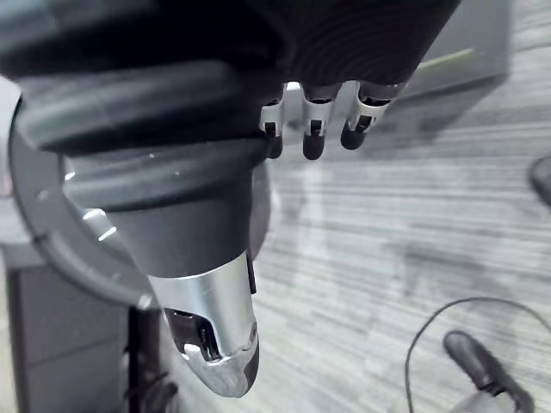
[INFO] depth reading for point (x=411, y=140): 58.7 cm
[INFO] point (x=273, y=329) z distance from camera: 88.5 cm
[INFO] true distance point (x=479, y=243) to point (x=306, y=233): 40.9 cm
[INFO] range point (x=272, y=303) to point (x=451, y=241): 55.7 cm
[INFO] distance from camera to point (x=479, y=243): 51.3 cm
